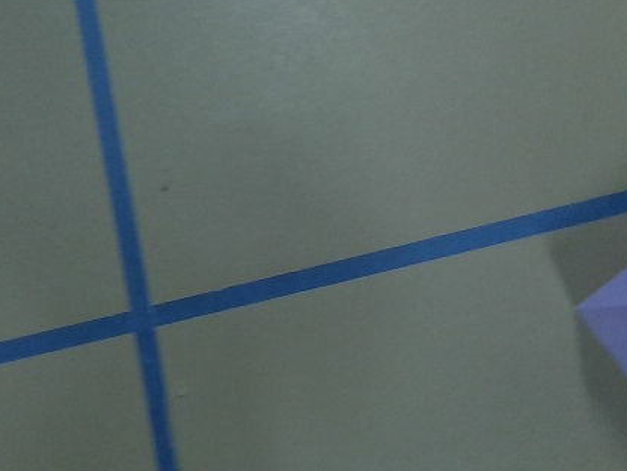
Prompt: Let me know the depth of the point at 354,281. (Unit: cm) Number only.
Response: 30

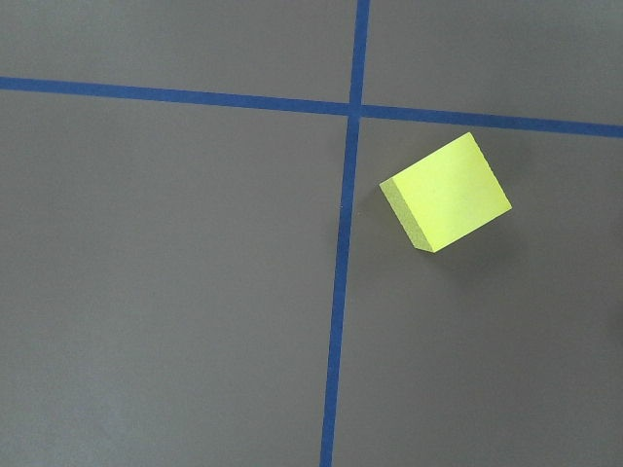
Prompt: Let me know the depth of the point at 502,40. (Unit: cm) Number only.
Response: 36

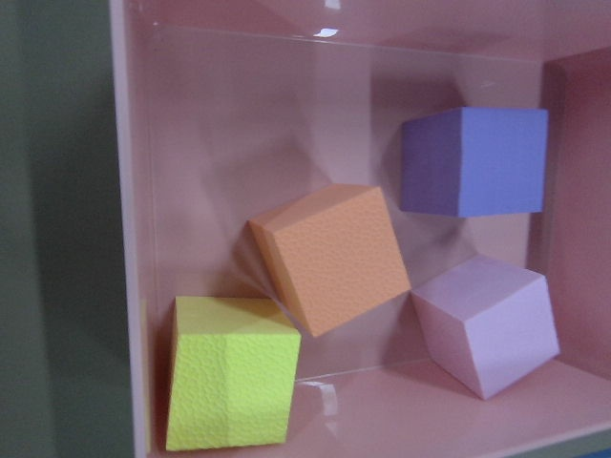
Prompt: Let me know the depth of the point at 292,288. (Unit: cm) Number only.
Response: 23

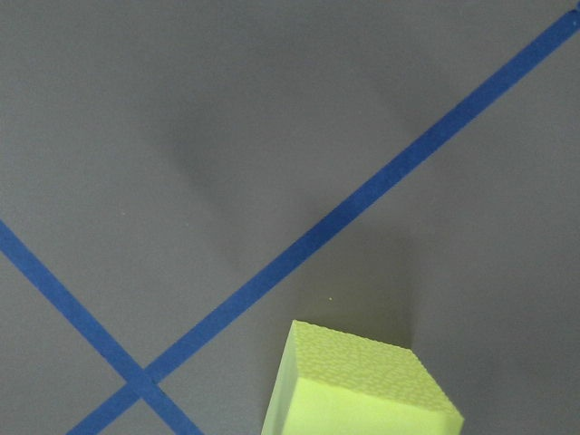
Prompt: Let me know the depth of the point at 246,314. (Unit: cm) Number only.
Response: 20

